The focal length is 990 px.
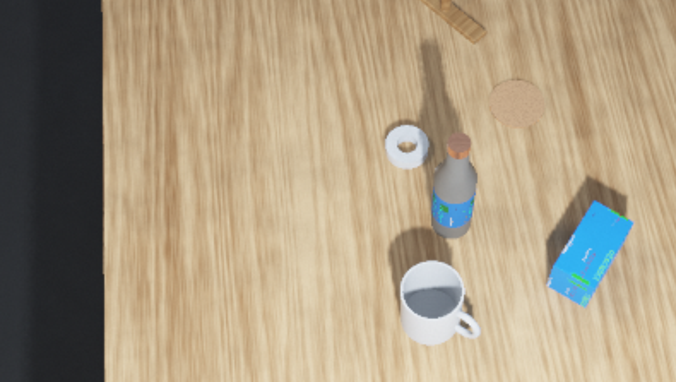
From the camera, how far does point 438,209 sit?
1387 millimetres

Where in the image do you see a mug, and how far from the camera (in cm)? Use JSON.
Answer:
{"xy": [433, 300], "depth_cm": 140.6}

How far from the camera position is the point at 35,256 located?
7.418 feet

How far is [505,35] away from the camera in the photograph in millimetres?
1617

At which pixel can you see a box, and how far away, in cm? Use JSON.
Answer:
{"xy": [589, 254], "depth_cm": 134.8}

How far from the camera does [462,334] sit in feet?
4.454

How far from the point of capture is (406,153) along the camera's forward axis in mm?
1502

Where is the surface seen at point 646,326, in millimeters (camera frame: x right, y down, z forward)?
(438, 193, 1373)

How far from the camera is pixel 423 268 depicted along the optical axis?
1342mm

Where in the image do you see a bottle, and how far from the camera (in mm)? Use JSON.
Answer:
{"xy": [454, 189], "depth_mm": 1322}

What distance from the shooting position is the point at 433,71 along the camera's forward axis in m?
1.591

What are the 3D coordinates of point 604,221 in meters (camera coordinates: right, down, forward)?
(0.377, 0.043, 1.370)

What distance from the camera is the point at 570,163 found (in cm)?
150.1
